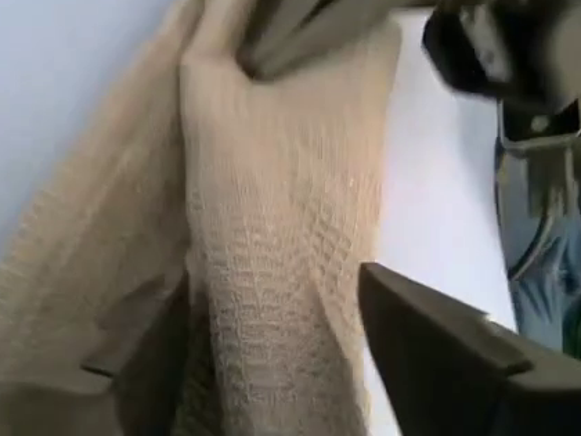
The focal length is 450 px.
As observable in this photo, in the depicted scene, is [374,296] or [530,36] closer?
[374,296]

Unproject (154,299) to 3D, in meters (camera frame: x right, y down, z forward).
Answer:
(-0.025, 0.015, 0.081)

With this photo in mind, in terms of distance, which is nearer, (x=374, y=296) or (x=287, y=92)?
(x=374, y=296)

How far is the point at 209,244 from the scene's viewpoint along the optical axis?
4.43 inches

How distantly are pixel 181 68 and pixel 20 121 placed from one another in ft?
0.17

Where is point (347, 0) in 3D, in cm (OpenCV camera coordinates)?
(1.8, -7.2, 15.0)

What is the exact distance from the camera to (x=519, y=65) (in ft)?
0.64

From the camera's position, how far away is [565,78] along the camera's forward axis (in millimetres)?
180

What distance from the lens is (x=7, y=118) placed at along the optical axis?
10.0cm

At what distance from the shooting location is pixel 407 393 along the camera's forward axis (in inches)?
3.42

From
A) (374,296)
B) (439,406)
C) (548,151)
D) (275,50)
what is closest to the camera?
(439,406)

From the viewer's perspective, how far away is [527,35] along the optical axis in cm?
18.0

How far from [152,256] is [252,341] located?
0.04 metres

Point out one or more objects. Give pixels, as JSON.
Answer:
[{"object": "roll", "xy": [219, 334]}]

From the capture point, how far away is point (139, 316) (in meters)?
0.07

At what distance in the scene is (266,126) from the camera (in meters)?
0.14

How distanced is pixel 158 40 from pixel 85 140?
4.2 cm
